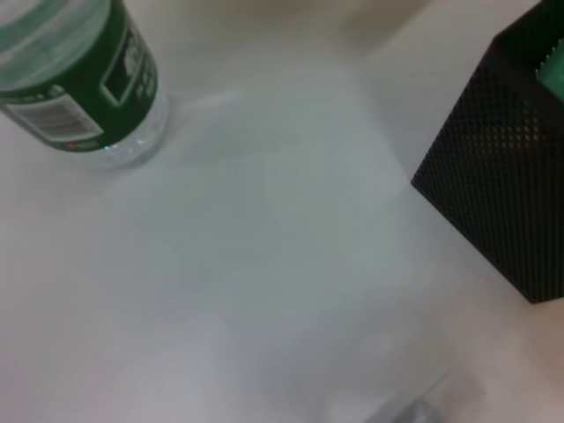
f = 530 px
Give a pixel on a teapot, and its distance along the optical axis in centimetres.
Not in view.
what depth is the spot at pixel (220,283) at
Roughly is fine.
22 centimetres.
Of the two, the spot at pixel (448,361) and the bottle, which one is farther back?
The spot at pixel (448,361).
